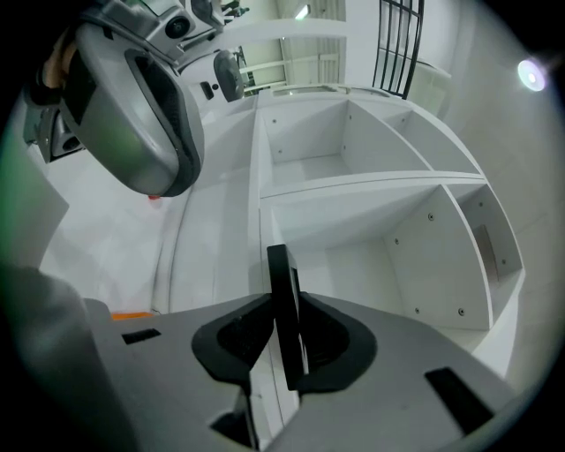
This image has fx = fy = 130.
- the open shelf located at (370, 180) z distance from camera: 16.4 cm
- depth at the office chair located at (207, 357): Office chair not visible
